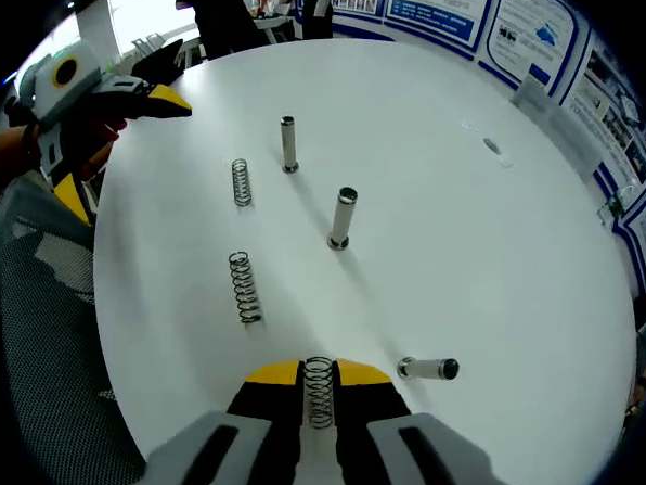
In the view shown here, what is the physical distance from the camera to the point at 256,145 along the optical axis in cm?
23.7

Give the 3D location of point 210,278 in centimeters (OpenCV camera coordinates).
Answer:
(-8.8, 2.7, 16.2)

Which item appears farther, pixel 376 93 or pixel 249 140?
pixel 376 93

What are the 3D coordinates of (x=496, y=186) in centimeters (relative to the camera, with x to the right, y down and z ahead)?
(23.8, -8.0, 24.0)

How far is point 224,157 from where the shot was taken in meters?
0.227

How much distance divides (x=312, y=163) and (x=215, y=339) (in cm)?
18.5

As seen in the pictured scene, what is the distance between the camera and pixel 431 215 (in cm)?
20.3

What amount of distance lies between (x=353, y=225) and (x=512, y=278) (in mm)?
179

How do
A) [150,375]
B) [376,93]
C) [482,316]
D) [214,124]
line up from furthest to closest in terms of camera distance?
[376,93] → [214,124] → [482,316] → [150,375]

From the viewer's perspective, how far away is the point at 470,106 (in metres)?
0.370

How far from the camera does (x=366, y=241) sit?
7.28 inches

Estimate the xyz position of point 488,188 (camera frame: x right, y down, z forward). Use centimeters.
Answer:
(21.4, -7.3, 23.4)

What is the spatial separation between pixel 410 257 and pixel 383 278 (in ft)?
0.103

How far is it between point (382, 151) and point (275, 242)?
0.530ft

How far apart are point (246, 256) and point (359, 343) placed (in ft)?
0.350

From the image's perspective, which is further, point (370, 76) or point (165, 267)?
point (370, 76)

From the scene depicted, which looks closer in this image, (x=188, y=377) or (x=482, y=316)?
(x=188, y=377)

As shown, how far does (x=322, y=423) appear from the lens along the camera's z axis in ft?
0.383

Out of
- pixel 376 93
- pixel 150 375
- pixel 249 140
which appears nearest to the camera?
pixel 150 375

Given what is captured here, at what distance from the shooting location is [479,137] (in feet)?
0.981

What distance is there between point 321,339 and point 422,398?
0.294ft

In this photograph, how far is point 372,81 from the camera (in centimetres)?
35.4

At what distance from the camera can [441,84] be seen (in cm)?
41.8
